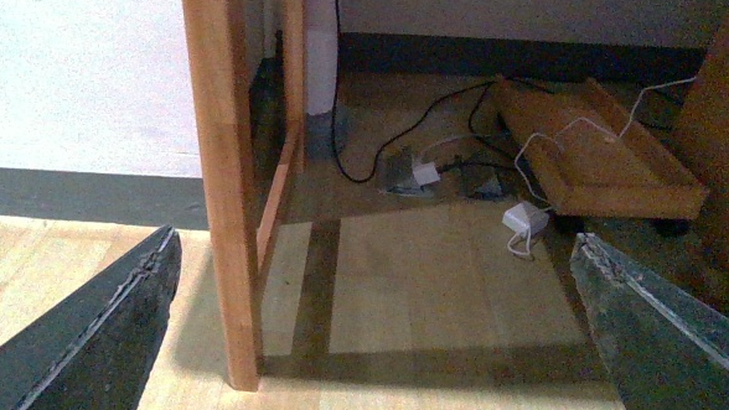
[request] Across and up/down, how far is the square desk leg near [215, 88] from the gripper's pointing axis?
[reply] left: 0.100 m, then down: 0.087 m
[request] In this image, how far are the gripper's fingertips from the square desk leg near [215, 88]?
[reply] 0.310 m
